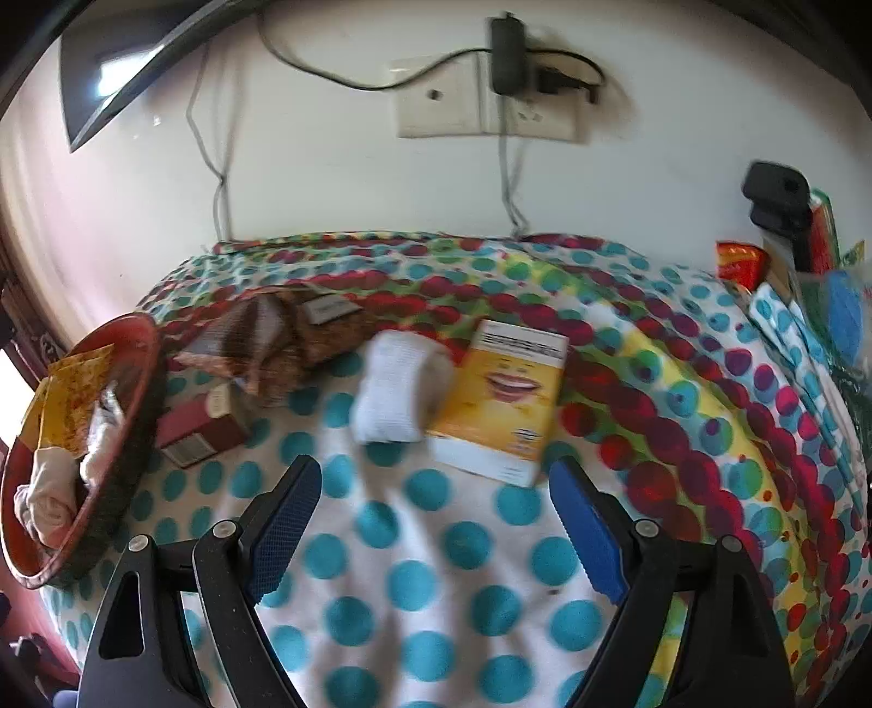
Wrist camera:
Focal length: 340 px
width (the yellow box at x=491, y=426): 5.0 cm.
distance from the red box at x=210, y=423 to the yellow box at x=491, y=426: 15.9 cm.
